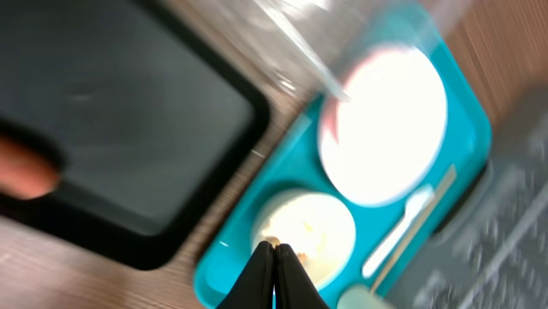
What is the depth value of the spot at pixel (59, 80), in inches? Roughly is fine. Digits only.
8
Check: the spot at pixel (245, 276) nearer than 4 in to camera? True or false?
true
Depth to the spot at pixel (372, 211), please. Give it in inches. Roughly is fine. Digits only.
15
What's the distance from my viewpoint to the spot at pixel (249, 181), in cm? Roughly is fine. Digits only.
30
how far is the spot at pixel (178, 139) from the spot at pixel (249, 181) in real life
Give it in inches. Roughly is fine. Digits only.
3
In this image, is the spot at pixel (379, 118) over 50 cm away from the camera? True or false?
false
